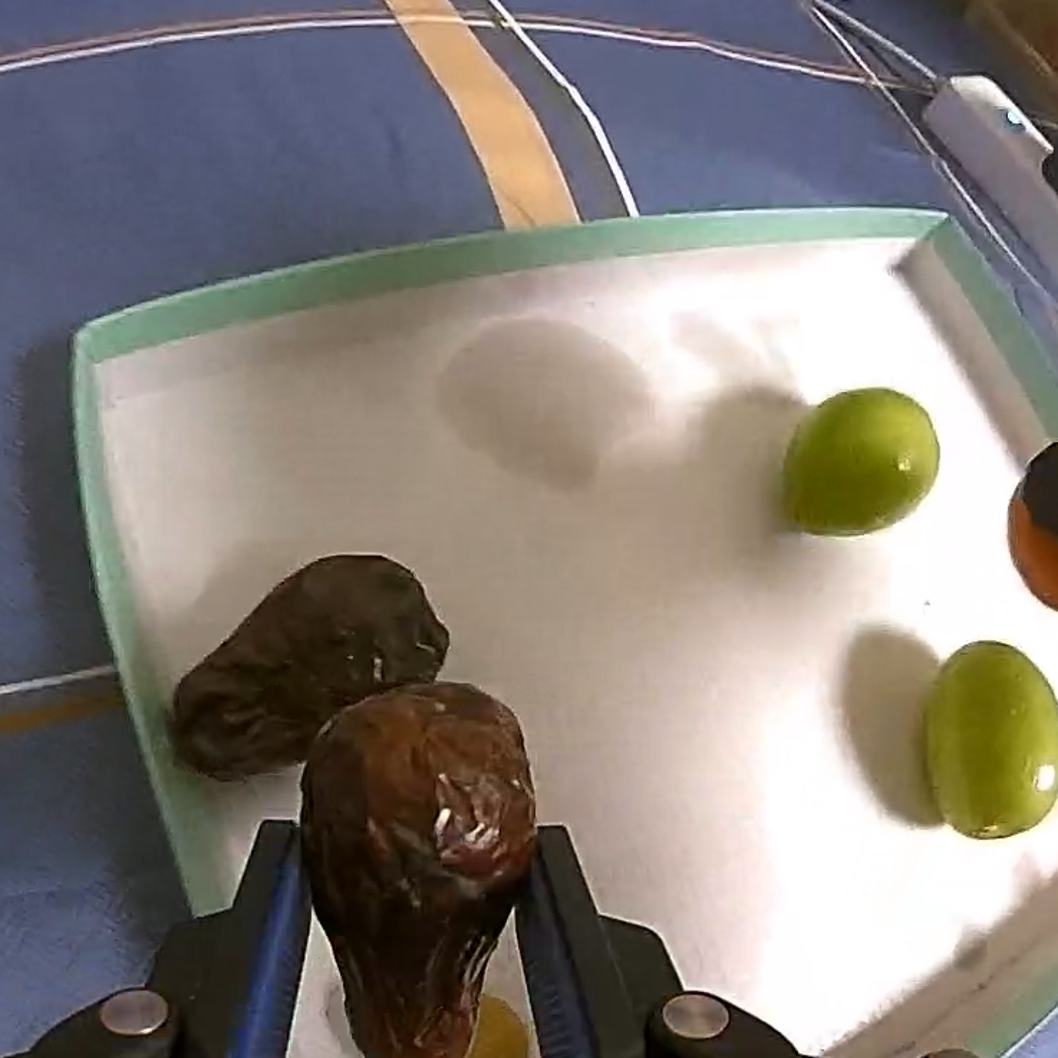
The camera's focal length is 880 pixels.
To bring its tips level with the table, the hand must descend 2.0 inches.
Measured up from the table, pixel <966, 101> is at 0.8 inches.
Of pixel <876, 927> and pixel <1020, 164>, pixel <1020, 164> is higher.
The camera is 7.2 inches above the table.
